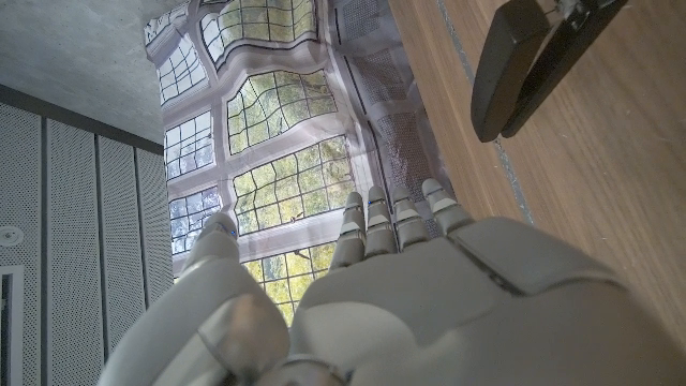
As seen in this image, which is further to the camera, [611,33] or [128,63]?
[128,63]

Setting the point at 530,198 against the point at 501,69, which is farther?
the point at 530,198

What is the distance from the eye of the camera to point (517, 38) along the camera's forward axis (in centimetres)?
15.0

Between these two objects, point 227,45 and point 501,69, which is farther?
point 227,45

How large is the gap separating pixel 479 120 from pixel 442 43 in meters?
0.223

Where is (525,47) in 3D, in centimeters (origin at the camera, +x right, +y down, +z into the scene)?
(12.1, -9.0, 15.4)

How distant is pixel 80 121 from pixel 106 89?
257mm

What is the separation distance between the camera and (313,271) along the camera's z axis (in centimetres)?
55.7

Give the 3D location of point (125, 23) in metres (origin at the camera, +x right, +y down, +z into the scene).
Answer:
(-0.774, -0.592, 0.872)

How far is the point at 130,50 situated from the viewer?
3.153ft

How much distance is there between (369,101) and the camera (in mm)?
602

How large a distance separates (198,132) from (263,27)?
13.66 inches

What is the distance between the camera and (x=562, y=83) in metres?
0.190

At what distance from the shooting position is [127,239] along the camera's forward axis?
47.65 inches

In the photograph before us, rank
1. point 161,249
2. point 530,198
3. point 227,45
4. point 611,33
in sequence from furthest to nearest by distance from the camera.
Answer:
point 161,249, point 227,45, point 530,198, point 611,33

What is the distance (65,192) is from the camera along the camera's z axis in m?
1.057

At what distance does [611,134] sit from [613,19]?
65 millimetres

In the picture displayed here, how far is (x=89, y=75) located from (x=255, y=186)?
101.7cm

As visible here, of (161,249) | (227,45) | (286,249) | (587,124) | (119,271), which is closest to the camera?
(587,124)

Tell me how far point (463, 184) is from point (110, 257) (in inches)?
59.17

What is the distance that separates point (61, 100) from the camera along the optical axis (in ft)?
3.586

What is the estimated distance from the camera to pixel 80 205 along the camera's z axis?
1.089m

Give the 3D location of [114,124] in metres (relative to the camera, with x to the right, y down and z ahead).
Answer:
(-1.207, -0.370, 1.288)
